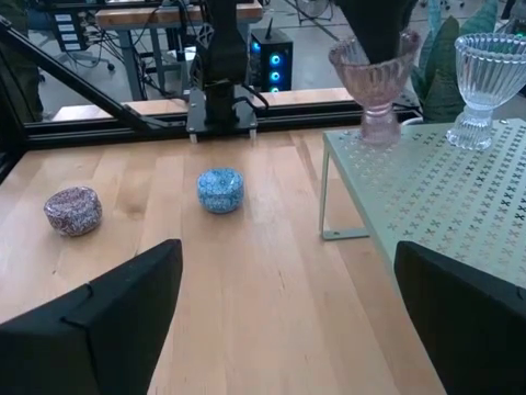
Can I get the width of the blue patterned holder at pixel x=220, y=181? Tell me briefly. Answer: 0.059 m wide.
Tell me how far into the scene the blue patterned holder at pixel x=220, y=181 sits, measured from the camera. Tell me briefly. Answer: Somewhere near 0.464 m.
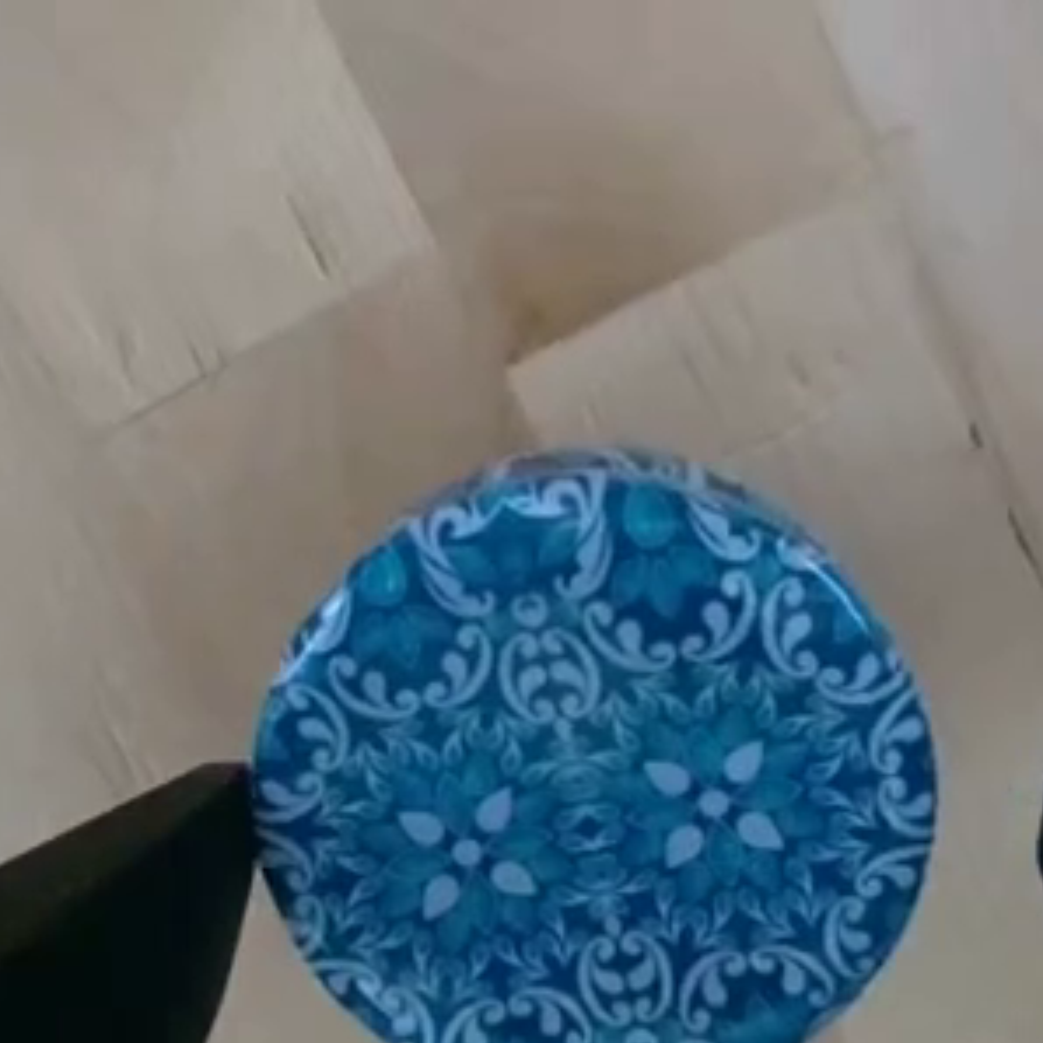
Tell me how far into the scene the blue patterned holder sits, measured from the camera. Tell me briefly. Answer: Somewhere near 0.101 m.
